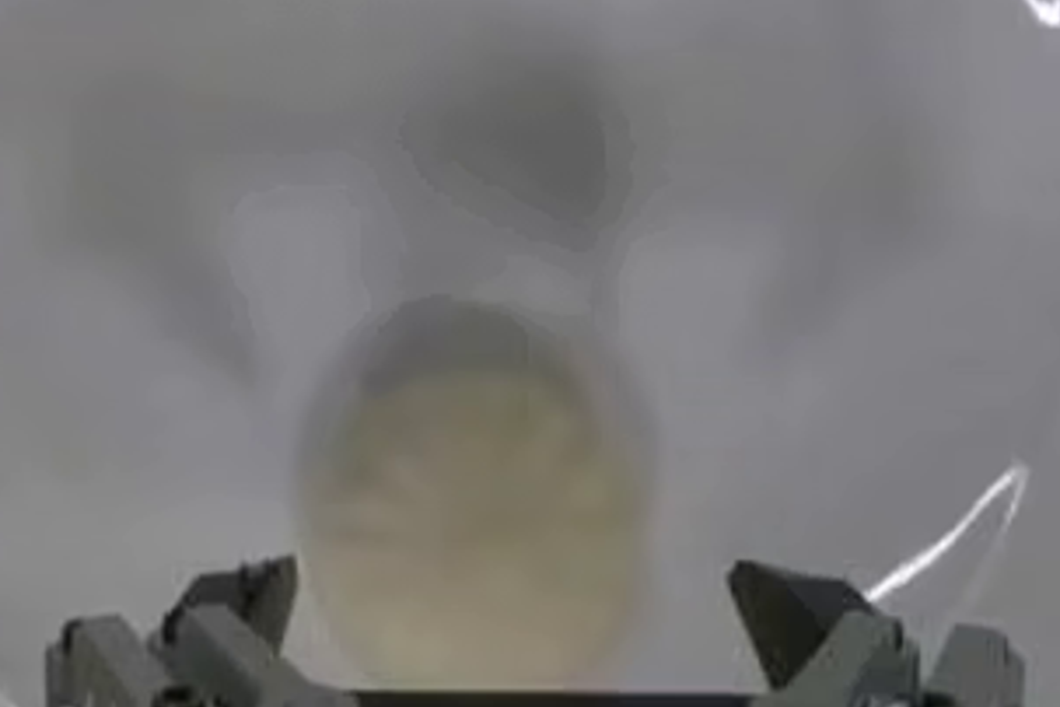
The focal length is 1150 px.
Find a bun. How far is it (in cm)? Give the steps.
Pixel: (477, 484)
Edge pixels: (306, 528), (638, 528)
Size in the image = 638 - 306 = 332 px
Actual size ~ 8.5 cm
Depth = focal length * actual size / size in the image = 1150 * 8.5 / 332 = 29.4 cm
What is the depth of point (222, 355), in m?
0.282
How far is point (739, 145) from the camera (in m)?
0.302
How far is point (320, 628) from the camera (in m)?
0.287
